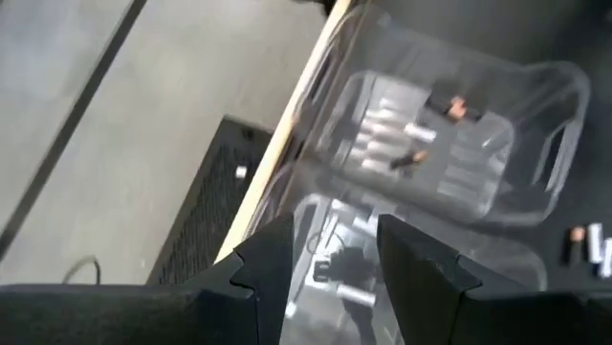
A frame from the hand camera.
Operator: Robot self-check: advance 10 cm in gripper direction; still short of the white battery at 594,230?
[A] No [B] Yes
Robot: B
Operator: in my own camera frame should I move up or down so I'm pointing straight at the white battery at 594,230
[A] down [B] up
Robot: A
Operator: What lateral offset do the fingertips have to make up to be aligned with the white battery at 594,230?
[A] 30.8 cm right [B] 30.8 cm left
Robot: A
